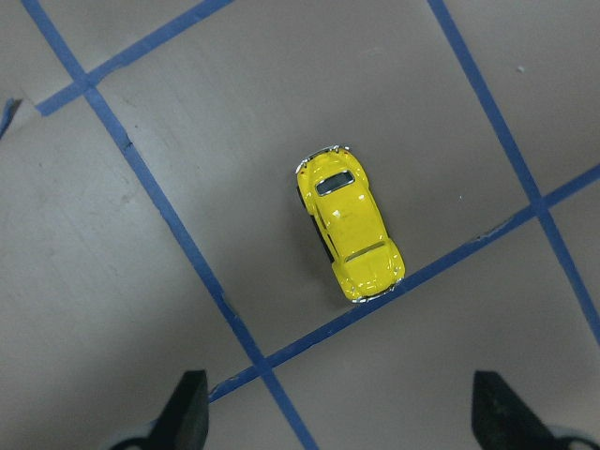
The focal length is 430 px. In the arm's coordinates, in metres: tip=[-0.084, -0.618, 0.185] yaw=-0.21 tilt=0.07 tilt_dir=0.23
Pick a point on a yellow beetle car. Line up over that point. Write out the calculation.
Yellow beetle car: at (367, 264)
Going straight down, the gripper lands at: (307, 284)
Gap right in the picture ≈ 0.040 m
Gap up in the picture ≈ 0.020 m
Picture right, in the arm's axes = (cos(yaw), sin(yaw)) = (cos(-0.21), sin(-0.21)) = (0.978, -0.208)
Picture up, in the arm's axes = (-sin(yaw), cos(yaw)) = (0.208, 0.978)
Move = gap right × picture right + gap up × picture up = 0.040 × (0.978, -0.208) + 0.020 × (0.208, 0.978) = (0.043, 0.011) m
New position = tip + move = (-0.084, -0.618) + (0.043, 0.011) = (-0.041, -0.607) m
Length of the move = √(0.043² + 0.011²) = 0.044 m
Lined up to begin with (within 0.02 m)? 0.044 ≥ 0.02, so no
